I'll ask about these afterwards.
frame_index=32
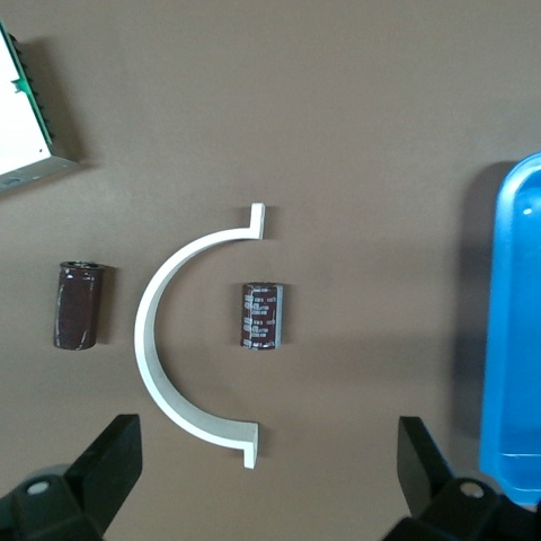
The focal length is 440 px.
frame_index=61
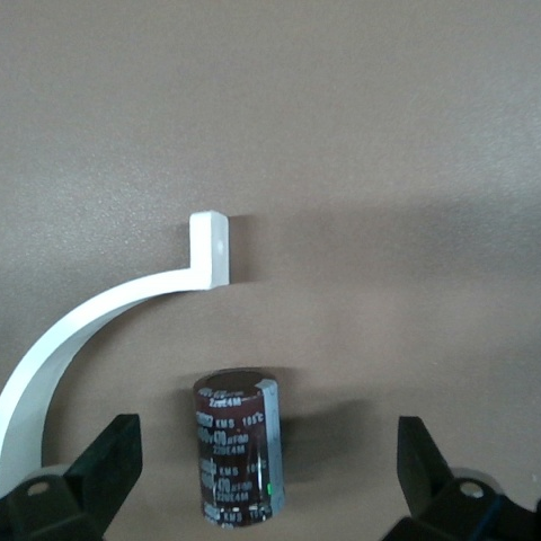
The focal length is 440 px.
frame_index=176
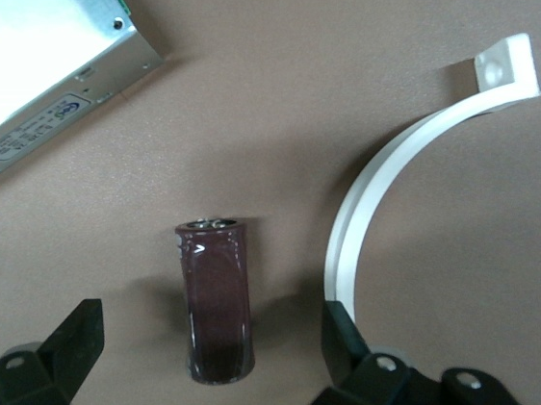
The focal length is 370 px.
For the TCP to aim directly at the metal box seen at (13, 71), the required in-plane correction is 7 cm left and 10 cm up.
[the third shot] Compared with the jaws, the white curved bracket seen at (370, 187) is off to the right.
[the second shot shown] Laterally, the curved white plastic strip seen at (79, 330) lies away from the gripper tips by 6 cm left.
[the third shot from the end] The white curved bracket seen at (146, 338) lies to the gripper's left.
